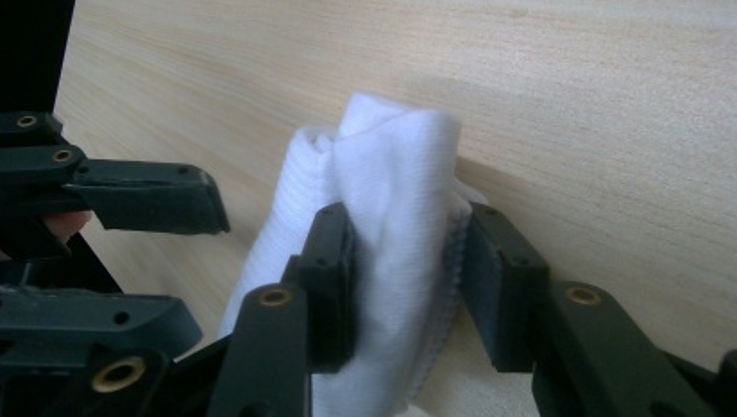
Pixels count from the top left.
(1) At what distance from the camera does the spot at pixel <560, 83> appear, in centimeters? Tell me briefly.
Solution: From the viewpoint of this photo, the spot at pixel <560, 83> is 10.0 cm away.
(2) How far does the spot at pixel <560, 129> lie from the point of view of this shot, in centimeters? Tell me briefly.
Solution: Seen from the camera, the spot at pixel <560, 129> lies at a depth of 10.0 cm.
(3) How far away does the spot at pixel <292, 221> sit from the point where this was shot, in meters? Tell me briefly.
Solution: Seen from the camera, the spot at pixel <292, 221> lies at a depth of 0.100 m.
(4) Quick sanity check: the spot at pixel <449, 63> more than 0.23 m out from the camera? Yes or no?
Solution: no
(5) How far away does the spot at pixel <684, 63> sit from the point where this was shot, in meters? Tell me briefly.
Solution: The z-distance from the camera to the spot at pixel <684, 63> is 0.086 m.
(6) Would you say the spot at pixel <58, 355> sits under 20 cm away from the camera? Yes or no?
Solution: yes
